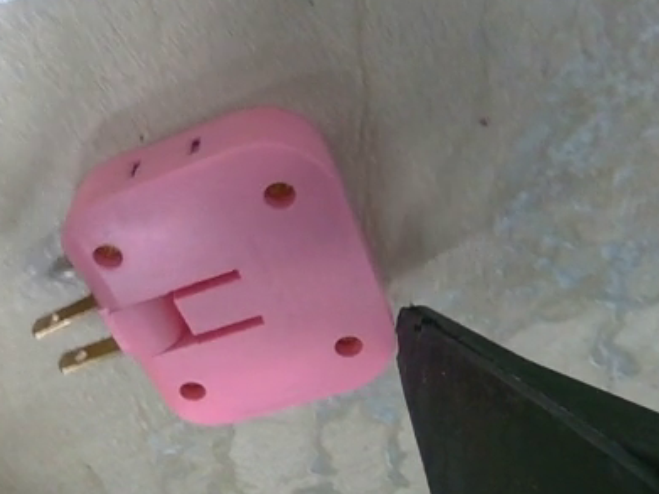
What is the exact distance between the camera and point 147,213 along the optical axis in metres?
0.128

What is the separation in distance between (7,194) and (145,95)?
38mm

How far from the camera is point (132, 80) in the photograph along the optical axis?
0.442 feet

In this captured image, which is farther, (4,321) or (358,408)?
(358,408)

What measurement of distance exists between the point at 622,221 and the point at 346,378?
0.066 meters

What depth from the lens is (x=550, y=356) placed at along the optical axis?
186 millimetres

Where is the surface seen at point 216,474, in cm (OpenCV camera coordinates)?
(-3.1, 6.2, 20.1)

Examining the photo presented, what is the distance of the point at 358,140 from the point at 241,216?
32 millimetres

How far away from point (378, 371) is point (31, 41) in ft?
0.313

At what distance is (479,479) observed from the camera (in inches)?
4.71

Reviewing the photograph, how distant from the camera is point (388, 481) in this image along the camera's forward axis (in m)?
0.207

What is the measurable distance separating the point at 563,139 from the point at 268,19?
6.3 cm

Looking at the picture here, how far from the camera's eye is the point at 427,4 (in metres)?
0.134

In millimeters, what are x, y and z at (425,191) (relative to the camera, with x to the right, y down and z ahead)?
(19, -12, 156)

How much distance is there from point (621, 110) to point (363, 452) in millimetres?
105

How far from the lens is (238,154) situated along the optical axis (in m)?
0.124

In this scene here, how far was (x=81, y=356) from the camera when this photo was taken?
17.0cm

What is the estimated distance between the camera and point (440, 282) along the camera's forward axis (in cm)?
17.0

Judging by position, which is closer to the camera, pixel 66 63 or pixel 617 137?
pixel 66 63

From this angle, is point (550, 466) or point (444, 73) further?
point (444, 73)

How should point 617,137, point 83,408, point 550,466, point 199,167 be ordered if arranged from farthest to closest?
point 83,408 > point 617,137 > point 199,167 > point 550,466

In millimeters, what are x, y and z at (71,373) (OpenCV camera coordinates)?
(-64, 32, 176)

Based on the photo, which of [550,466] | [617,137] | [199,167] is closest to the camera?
[550,466]
